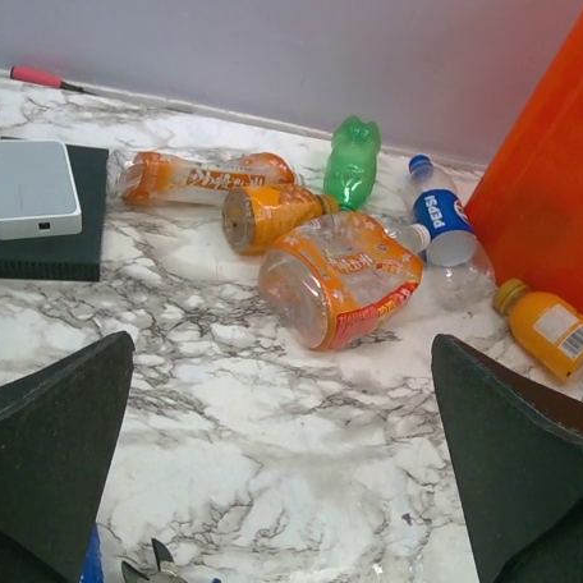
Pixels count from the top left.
In an unmirrored copy of the camera image, which side of the blue-labelled bottle located at [460, 269] would the orange bottle located at [572, 345] appear on: left or right?
Right
Tapping the orange bottle located at [572, 345] on its right side as the camera sees it: will that move the orange bottle located at [572, 345] away from the green-capped bottle located at [349, 177]?
No
Which sits closer to the frame's right border: the green-capped bottle located at [349, 177] or the blue-labelled bottle located at [460, 269]?
The blue-labelled bottle
